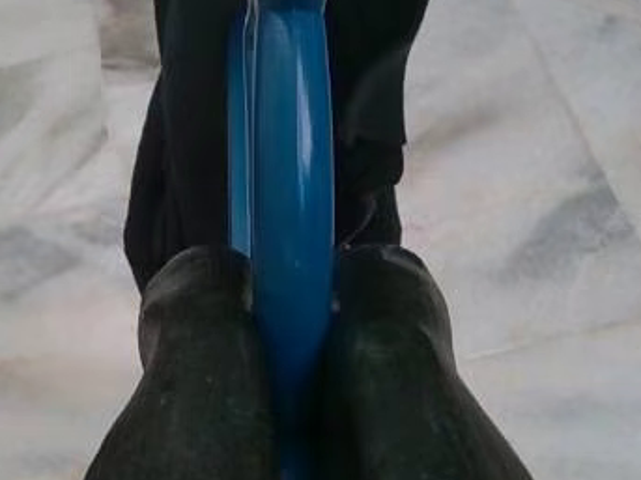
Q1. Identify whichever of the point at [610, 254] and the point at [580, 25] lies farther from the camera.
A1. the point at [580, 25]

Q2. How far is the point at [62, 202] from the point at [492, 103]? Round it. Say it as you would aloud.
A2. fifty-nine centimetres

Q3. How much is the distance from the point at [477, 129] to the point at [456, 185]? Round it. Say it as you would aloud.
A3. ten centimetres

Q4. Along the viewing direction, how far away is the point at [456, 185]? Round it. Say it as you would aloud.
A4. ninety-nine centimetres

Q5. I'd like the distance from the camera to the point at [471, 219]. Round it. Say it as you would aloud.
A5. ninety-six centimetres

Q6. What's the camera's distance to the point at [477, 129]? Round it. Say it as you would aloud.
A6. one hundred three centimetres

